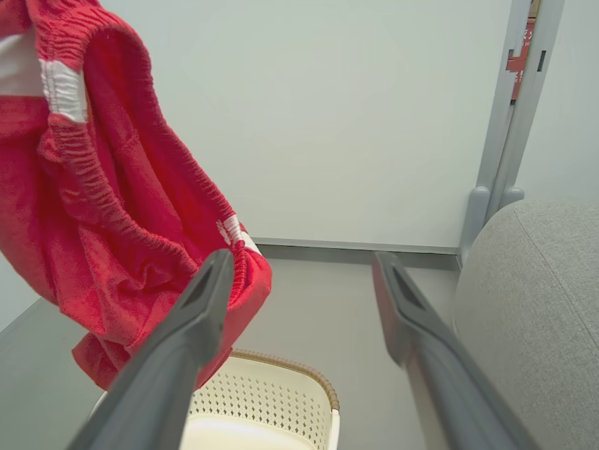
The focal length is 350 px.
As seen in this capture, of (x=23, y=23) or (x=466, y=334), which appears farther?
(x=466, y=334)

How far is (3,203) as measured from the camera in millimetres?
154

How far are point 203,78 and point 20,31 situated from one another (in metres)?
0.651

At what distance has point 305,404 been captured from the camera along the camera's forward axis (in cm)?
49.4

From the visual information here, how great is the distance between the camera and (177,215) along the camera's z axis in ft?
0.644

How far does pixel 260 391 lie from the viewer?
1.707ft

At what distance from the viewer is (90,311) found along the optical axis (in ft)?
0.580

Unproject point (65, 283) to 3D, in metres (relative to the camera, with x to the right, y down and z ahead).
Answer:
(-0.120, 0.030, 0.174)

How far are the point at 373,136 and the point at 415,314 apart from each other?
70.3 centimetres

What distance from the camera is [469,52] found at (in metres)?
0.639

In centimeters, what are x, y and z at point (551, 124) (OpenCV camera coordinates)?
(47.9, -19.1, 66.9)

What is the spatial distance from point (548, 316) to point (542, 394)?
2.88 inches

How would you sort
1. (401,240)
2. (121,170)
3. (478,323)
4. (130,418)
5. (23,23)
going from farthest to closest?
(401,240), (478,323), (121,170), (23,23), (130,418)

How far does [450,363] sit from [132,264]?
6.33 inches

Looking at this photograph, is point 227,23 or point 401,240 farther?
point 401,240

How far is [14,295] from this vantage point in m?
0.682

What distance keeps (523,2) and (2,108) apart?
0.752 meters

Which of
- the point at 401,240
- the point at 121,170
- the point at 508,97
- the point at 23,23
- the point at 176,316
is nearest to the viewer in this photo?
the point at 176,316

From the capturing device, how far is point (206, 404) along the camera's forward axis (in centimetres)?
55.4

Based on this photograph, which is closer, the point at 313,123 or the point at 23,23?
the point at 23,23

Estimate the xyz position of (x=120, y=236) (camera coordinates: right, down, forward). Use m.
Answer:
(-0.089, 0.006, 0.171)

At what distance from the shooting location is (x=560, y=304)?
330 mm

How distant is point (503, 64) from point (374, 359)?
23.32 inches
